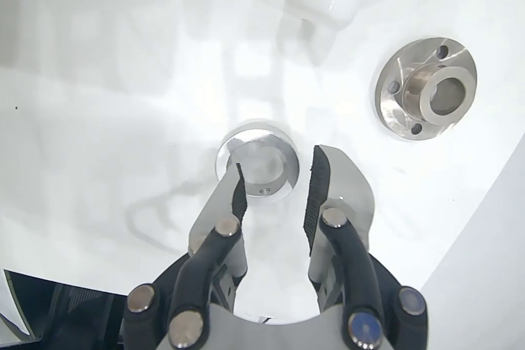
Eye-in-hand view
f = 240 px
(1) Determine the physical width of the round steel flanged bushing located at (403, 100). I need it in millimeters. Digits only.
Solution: 51
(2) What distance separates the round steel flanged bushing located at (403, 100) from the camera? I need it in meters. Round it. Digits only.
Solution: 0.14
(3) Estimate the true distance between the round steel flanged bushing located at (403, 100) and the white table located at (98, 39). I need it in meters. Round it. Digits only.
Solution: 0.17
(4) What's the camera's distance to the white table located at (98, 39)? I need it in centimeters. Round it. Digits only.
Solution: 13
